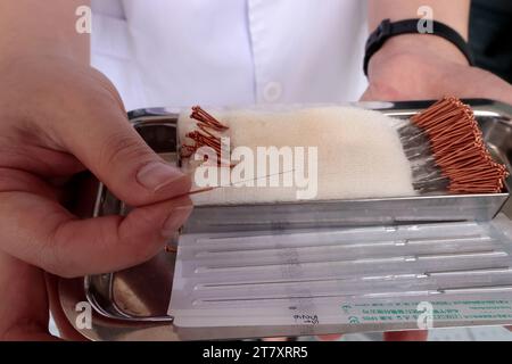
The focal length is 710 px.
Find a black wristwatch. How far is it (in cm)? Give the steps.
Position in the image: (412, 29)
Opposite edges: (368, 39), (461, 36)
Apparent size = √((461 − 368)² + (39 − 36)²) = 93 px
Physical size ≈ 5.7 cm
Depth = focal length × physical size / apparent size = 710 × 5.7 / 93 = 43.5 cm
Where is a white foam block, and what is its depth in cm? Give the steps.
Position in the image: (336, 143)
Opposite edges: (181, 141), (406, 159)
Apparent size = √((406 − 181)² + (159 − 141)²) = 226 px
Physical size ≈ 10.5 cm
Depth = focal length × physical size / apparent size = 710 × 10.5 / 226 = 33.0 cm
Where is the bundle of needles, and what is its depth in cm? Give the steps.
Position in the image: (449, 151)
Opposite edges: (413, 116), (496, 192)
Apparent size = √((496 − 413)² + (192 − 116)²) = 113 px
Physical size ≈ 5.3 cm
Depth = focal length × physical size / apparent size = 710 × 5.3 / 113 = 33.3 cm
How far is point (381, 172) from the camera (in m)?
0.323
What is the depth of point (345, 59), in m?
0.461
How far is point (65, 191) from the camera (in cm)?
32.4
